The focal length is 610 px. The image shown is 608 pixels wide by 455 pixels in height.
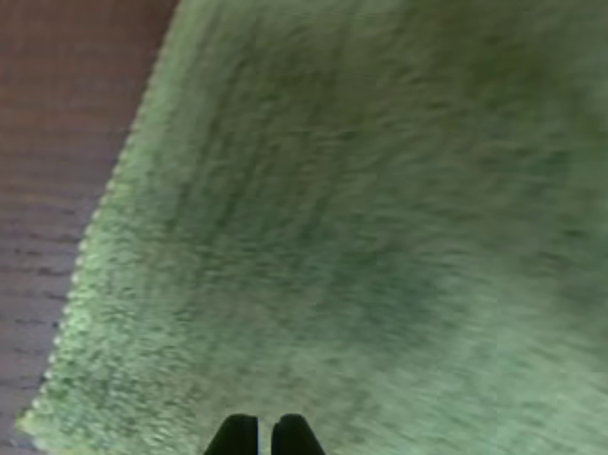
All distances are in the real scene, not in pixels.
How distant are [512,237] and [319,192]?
0.035 meters

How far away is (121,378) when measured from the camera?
0.117 metres

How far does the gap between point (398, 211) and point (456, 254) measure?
0.013 m

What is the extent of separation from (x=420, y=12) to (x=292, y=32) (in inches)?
0.85

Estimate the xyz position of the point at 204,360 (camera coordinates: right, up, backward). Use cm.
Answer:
(-1.9, -2.5, -11.6)

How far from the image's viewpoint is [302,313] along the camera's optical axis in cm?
11.4

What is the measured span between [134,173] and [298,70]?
0.112ft

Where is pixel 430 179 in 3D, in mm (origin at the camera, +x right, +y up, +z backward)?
(22, 8, -109)

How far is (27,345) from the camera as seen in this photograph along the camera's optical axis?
0.115m

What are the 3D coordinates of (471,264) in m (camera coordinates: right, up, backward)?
(0.030, -0.007, -0.112)

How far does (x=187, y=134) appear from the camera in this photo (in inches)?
4.20

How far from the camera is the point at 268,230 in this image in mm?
110

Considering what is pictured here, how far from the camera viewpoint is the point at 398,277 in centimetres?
11.3

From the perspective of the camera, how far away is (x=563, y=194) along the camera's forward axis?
11.0 cm

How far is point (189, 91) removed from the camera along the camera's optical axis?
0.105 metres

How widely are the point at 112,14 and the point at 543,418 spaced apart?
0.108m

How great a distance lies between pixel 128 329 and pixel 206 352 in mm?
15

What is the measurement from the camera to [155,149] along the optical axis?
0.352 feet
